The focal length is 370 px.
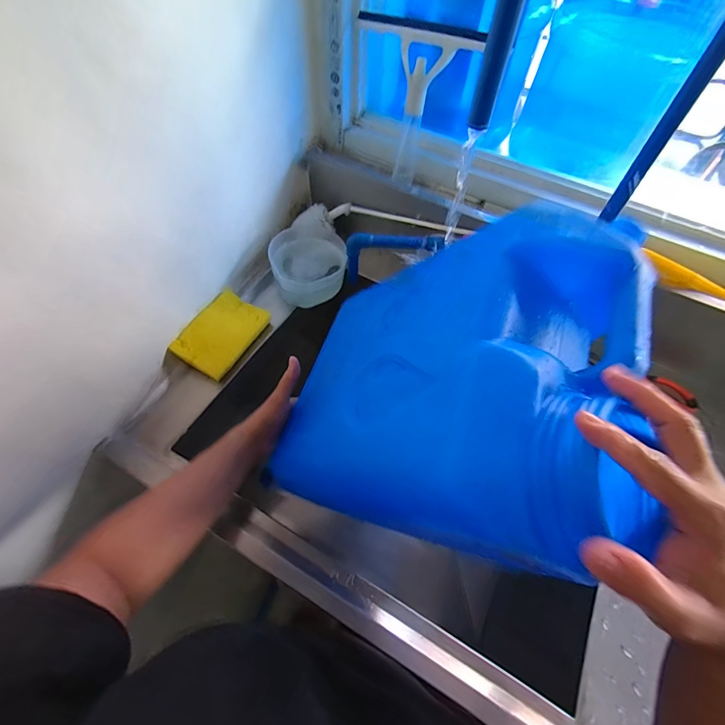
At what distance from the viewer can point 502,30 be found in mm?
272

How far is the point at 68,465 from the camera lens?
1.626ft

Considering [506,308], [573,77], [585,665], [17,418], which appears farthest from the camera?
[573,77]

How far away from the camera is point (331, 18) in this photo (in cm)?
59.1

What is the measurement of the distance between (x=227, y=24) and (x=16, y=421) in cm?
52.9

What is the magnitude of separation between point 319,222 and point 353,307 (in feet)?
0.911

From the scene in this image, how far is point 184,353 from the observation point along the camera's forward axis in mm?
604

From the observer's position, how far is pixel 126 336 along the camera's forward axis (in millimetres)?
503

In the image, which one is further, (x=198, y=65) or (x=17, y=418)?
(x=198, y=65)

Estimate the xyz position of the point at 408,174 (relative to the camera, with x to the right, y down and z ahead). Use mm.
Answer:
(86, -352, 703)

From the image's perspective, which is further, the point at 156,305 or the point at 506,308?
the point at 156,305

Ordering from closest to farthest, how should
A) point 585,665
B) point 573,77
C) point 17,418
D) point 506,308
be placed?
1. point 506,308
2. point 17,418
3. point 585,665
4. point 573,77

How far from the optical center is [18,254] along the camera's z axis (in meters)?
0.331

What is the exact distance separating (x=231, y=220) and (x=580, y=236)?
514mm

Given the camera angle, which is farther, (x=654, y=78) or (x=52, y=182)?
(x=654, y=78)

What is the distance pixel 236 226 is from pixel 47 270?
317 mm

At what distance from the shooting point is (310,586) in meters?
0.471

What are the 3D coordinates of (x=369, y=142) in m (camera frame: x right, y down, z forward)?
(0.014, -0.439, 0.749)

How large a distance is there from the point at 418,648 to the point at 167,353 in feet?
1.771

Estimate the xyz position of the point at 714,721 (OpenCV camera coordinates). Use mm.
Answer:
(211, 216, 225)

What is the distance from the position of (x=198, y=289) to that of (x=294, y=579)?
455 millimetres

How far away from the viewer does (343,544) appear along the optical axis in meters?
0.884

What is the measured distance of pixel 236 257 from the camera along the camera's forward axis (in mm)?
667
